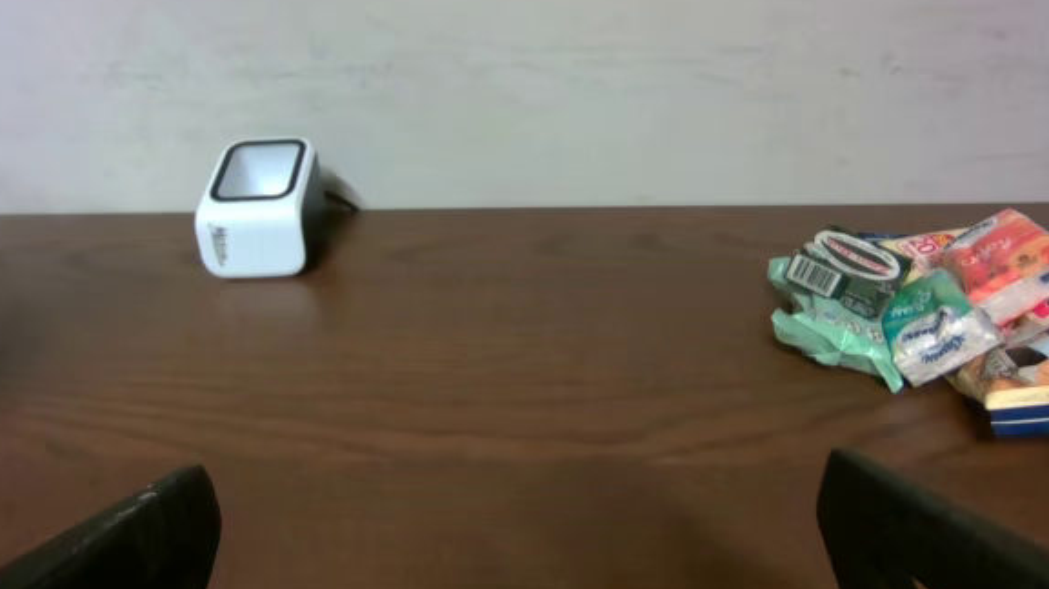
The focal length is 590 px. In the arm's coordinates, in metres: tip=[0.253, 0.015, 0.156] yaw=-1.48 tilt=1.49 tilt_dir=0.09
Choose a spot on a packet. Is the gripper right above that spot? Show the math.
Packet: pixel (940, 333)
Going straight down, the gripper lands: below the image
Error right in the image ≈ 0.256 m
Error up in the image ≈ 0.232 m
Image right, in the arm's axes = (cos(yaw), sin(yaw)) = (cos(-1.48), sin(-1.48)) = (0.091, -0.996)
Image up, in the arm's axes = (-sin(yaw), cos(yaw)) = (0.996, 0.091)
Move = error right · image right + error up · image up = 0.256 · (0.091, -0.996) + 0.232 · (0.996, 0.091) = (0.254, -0.234) m
Goal = tip + move = (0.253, 0.015) + (0.254, -0.234) = (0.507, -0.219) m
Distance to move = √(0.254² + (-0.234)²) = 0.345 m
Lined up (within 0.02 m)? 0.345 ≥ 0.02, so no
